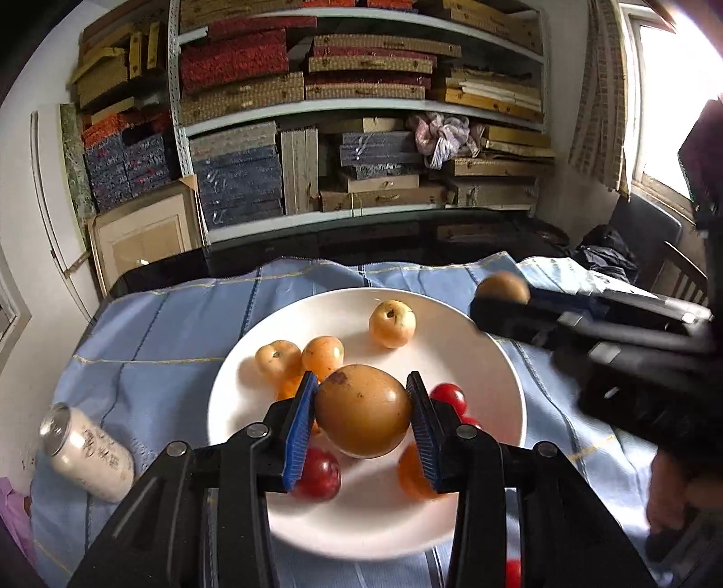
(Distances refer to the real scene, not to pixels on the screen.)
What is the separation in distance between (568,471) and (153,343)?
41.8cm

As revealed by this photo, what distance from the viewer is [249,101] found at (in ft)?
2.715

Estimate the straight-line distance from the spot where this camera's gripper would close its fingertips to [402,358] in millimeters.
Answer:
145

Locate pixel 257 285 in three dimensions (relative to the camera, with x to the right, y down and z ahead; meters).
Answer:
(-0.155, -0.032, 0.390)

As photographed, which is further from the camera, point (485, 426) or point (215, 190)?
point (215, 190)

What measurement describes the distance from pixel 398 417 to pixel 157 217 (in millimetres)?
1305

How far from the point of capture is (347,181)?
1.176 meters

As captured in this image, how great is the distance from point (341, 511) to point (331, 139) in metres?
1.356

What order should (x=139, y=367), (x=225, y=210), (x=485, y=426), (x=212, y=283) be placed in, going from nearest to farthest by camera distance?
(x=485, y=426)
(x=139, y=367)
(x=212, y=283)
(x=225, y=210)

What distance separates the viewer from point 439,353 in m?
0.267

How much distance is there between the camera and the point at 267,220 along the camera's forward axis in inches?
47.68

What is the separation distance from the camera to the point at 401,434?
0.101 meters

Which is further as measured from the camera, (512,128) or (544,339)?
(512,128)

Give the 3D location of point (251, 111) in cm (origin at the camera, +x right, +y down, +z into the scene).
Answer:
(-45.7, -80.3, 87.0)

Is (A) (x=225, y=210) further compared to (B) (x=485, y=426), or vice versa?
(A) (x=225, y=210)

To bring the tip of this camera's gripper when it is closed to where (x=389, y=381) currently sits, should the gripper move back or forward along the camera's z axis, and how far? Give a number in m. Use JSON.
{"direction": "back", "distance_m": 0.022}

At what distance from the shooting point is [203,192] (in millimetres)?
1036

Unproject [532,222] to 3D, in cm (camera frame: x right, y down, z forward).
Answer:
(106.6, -53.0, 144.5)

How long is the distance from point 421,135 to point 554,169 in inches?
34.52

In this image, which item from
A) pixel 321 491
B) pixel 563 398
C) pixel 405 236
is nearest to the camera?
pixel 321 491

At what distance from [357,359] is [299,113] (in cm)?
122.2

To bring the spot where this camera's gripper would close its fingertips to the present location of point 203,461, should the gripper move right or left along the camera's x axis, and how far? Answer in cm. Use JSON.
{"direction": "left", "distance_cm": 4.7}

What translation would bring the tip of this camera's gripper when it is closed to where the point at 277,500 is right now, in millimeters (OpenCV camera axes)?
(-59, 99, 22)

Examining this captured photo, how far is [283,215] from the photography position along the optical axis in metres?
1.225

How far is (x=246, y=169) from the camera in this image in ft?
3.418

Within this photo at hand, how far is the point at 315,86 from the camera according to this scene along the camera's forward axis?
0.866 m

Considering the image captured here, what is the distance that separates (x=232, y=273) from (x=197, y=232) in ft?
2.722
